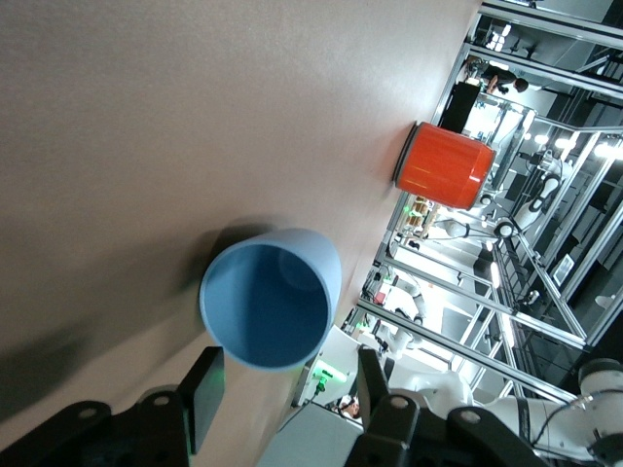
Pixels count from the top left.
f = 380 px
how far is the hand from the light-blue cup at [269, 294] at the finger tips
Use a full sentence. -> The distance from the fingertips to the light-blue cup at [269, 294] is 10.5 cm.
